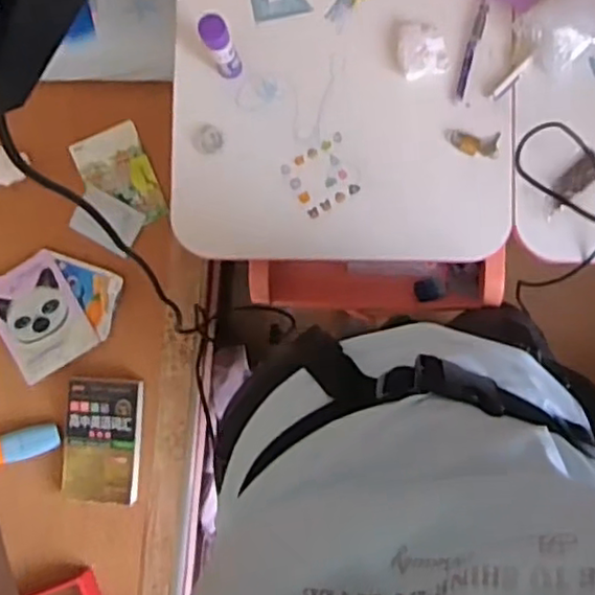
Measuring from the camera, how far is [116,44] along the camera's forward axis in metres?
0.926

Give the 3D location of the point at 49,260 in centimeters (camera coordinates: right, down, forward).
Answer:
(-35.8, -5.3, 99.5)

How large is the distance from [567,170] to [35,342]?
0.752 meters

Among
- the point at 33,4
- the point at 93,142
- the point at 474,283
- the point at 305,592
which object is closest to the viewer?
the point at 33,4

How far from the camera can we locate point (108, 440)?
3.150 ft

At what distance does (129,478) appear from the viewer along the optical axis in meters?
0.963

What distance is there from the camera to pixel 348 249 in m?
0.800

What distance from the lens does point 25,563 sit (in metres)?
0.995

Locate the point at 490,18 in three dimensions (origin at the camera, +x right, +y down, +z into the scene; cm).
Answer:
(23.1, -33.3, 78.9)

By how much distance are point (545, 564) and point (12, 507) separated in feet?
2.960

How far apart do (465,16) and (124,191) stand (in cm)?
52.0

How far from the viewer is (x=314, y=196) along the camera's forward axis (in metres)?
0.798

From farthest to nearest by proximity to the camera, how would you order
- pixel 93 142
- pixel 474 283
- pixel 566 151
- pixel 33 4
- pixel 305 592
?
pixel 93 142, pixel 474 283, pixel 566 151, pixel 305 592, pixel 33 4

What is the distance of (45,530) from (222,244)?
1.709ft

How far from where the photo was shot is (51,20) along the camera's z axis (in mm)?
228

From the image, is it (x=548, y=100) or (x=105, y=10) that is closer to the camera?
(x=548, y=100)

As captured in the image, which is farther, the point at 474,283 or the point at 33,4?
the point at 474,283

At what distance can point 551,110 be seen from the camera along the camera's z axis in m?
0.780

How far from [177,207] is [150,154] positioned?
0.718 ft

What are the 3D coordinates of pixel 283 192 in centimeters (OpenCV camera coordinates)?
(-1.6, -12.4, 80.0)

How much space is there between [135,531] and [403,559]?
2.568ft

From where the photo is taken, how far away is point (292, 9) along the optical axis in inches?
32.01

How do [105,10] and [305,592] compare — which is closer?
[305,592]
